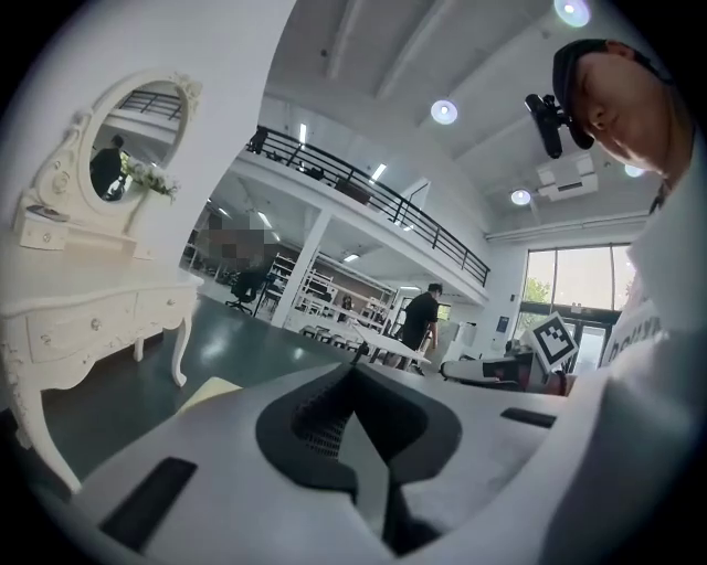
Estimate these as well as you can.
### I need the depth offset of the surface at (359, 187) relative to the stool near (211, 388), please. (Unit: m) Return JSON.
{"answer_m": 3.01}

